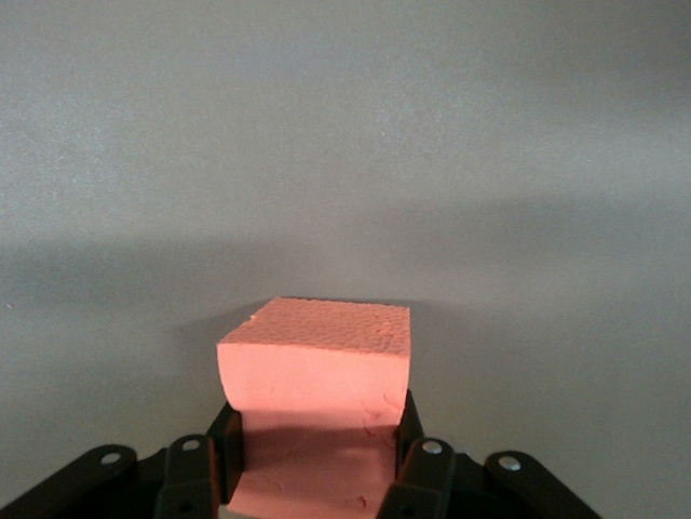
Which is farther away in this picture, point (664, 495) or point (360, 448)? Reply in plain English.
The more distant is point (664, 495).

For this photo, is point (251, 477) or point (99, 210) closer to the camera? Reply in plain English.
Should be point (251, 477).

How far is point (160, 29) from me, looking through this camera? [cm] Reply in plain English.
The depth is 16.4 centimeters.

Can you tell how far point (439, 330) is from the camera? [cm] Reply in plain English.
About 19.7 centimeters.

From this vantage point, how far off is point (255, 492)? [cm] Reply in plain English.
Point (255, 492) sits about 13.6 centimeters away.

